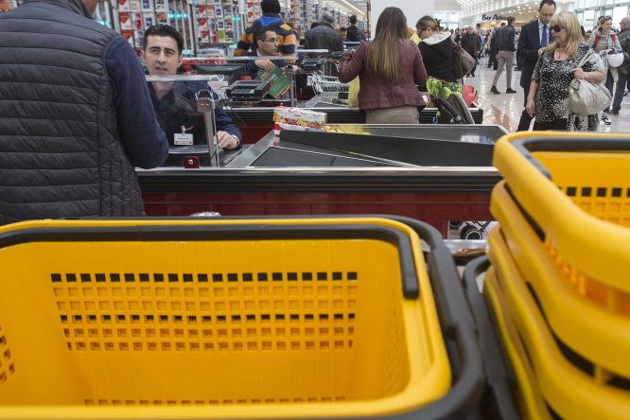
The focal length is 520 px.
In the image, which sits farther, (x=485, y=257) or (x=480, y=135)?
(x=480, y=135)

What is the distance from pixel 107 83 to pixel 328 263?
4.41ft

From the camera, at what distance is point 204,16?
12915mm

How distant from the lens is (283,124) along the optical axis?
11.0 feet

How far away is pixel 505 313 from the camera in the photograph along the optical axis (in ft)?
2.66

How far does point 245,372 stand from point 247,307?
0.14 metres

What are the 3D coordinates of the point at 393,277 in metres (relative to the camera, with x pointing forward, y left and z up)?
(0.93, -0.15, -0.12)

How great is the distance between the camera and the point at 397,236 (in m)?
0.92

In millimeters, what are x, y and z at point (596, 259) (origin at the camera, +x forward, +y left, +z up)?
(466, -272, -48)

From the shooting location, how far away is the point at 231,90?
551cm

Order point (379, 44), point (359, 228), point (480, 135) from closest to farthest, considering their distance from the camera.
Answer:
point (359, 228) → point (480, 135) → point (379, 44)

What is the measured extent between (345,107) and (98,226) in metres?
4.16

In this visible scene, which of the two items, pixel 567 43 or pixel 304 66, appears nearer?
pixel 567 43

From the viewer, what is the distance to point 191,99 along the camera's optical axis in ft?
11.0

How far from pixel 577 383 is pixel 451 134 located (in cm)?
297

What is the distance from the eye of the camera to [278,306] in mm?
1057

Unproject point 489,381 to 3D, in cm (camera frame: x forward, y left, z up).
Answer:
(70, -25, -24)

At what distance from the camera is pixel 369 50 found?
13.2 ft

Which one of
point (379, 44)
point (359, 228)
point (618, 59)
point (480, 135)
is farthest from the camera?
point (618, 59)

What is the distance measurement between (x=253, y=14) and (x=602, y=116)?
1507 cm

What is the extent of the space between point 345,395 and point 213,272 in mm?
367

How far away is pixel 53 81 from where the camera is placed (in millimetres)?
1955

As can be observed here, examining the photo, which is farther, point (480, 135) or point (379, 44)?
point (379, 44)
